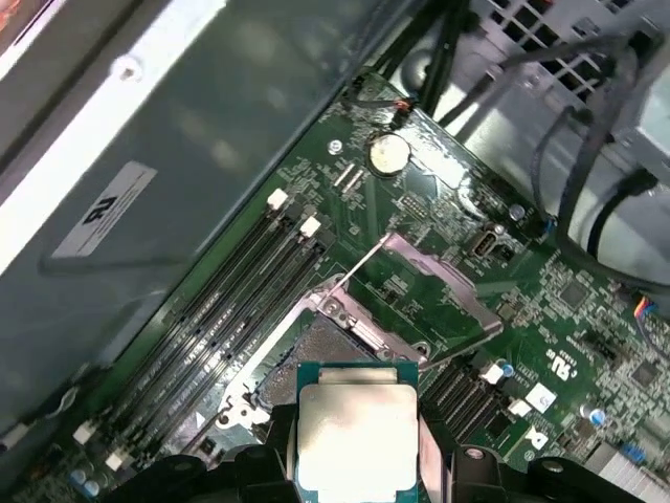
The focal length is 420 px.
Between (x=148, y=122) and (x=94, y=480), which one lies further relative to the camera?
(x=94, y=480)

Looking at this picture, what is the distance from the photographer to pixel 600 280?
0.720 feet

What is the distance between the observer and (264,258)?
21.2cm

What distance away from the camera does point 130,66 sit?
2.57 inches

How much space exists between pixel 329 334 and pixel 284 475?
4.61 inches

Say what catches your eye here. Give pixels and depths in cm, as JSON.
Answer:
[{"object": "green motherboard", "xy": [544, 315], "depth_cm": 21.9}]

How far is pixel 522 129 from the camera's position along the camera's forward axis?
23.1 cm

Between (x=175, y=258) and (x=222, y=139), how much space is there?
7.2cm

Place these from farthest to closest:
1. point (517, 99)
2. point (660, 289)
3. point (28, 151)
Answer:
point (517, 99)
point (660, 289)
point (28, 151)

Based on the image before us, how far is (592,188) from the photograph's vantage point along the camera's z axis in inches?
9.08

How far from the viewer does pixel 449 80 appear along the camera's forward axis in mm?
232

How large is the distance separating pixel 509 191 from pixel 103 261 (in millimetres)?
187

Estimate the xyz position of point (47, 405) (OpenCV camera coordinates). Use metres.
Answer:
(-0.128, 0.067, 0.185)

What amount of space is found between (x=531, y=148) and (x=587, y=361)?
0.392 feet

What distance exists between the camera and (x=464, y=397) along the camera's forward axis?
214mm

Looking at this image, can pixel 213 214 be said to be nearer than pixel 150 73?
No

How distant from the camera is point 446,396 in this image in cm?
21.6

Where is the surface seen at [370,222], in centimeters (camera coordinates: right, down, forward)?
(1.9, -1.7, 21.6)
